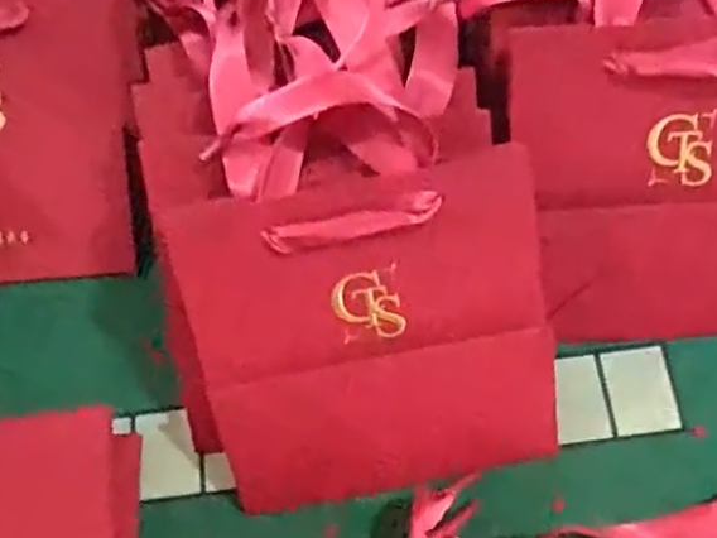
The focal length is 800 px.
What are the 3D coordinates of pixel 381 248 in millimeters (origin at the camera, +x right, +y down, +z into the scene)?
(9, -8, 308)

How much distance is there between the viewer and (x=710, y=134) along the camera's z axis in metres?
0.332

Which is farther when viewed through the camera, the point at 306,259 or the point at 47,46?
the point at 47,46

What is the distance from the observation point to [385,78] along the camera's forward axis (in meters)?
0.322

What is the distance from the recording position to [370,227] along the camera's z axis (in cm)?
30.2

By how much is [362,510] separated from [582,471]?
0.099 metres

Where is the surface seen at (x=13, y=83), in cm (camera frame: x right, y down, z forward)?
(-16.6, -8.9, 39.4)

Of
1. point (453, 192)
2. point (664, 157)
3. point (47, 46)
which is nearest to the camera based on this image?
point (453, 192)

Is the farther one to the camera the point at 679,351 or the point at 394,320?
the point at 679,351

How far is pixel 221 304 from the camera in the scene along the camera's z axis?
12.15 inches

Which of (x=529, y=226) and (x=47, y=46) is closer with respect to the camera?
(x=529, y=226)

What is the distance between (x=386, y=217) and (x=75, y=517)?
0.185 m

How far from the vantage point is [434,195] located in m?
0.303

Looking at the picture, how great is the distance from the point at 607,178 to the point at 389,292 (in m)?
0.106

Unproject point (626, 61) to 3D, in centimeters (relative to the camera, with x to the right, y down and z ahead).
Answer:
(10.6, -8.2, 32.1)

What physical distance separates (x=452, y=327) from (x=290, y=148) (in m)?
0.096

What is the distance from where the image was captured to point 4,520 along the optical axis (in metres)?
0.334

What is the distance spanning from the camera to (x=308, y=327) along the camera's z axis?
31.7 cm

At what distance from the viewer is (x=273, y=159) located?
301 mm

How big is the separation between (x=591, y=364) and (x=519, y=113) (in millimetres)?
121

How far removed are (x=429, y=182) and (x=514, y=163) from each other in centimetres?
3.3

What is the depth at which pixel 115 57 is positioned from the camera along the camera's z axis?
398 mm

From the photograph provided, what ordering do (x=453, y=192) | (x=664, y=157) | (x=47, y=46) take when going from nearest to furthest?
(x=453, y=192)
(x=664, y=157)
(x=47, y=46)
